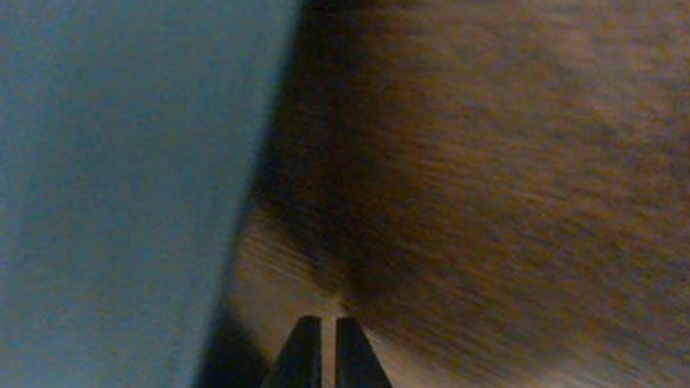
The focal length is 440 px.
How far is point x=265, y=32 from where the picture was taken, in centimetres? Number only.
7.9
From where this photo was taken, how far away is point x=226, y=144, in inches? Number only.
3.1
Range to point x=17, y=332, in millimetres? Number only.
114
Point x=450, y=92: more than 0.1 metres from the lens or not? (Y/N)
N
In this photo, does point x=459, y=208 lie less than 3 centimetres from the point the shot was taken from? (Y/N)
N
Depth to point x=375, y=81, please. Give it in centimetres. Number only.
8.3
